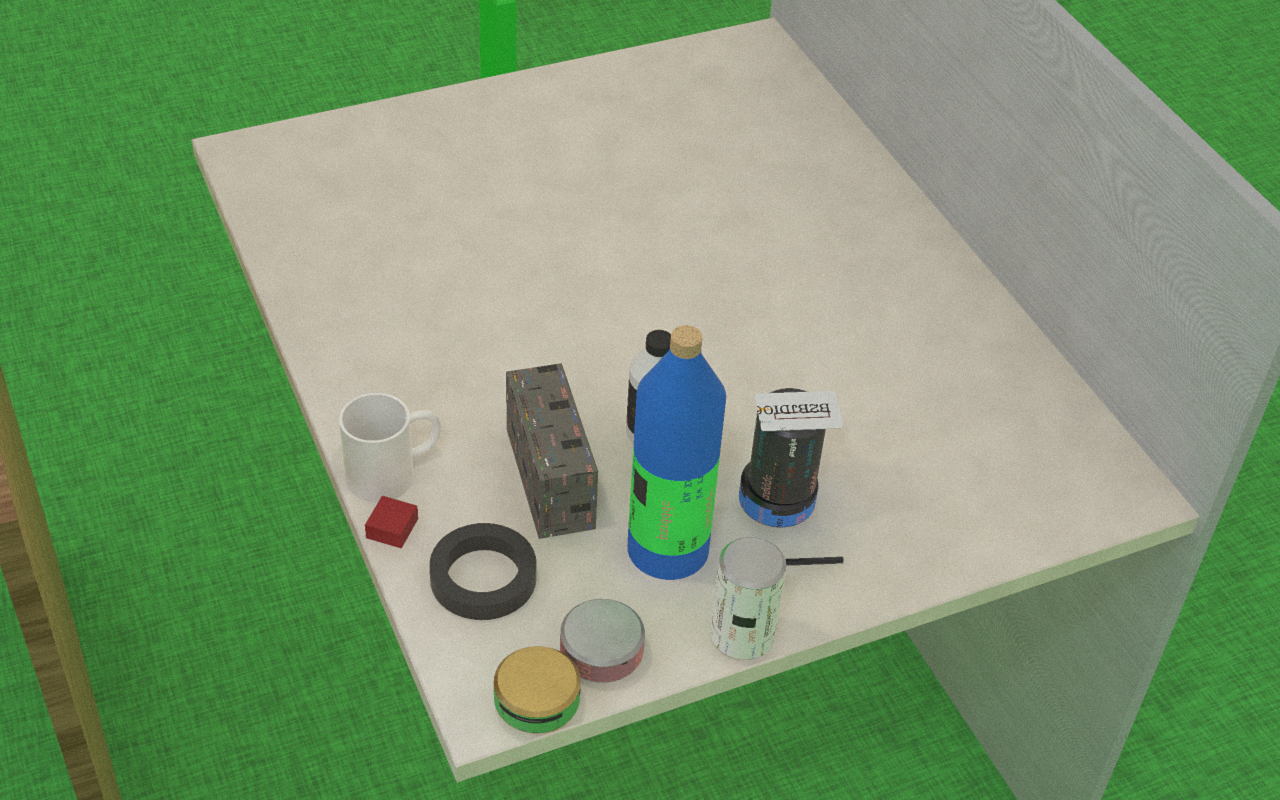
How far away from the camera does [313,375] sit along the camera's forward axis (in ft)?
6.74

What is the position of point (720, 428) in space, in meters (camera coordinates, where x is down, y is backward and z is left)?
(0.028, -1.738, -0.079)

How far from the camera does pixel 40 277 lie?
3.25 meters

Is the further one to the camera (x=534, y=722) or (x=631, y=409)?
(x=631, y=409)

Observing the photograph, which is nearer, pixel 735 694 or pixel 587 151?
pixel 587 151

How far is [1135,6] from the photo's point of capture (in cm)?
406.9

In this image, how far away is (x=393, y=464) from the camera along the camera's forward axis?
1889mm

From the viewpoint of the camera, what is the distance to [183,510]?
286.7 centimetres

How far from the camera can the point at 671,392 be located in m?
1.69

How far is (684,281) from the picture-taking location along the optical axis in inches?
86.71

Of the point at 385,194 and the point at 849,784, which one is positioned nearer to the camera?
the point at 385,194

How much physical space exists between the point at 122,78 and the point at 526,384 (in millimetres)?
2111

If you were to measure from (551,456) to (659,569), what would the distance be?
0.16m

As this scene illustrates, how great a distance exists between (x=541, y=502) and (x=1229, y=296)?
74.2 centimetres

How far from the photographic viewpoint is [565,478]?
6.029 ft

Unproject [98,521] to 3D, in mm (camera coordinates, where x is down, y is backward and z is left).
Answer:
(195, -2842, 870)

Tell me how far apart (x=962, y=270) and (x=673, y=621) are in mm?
684
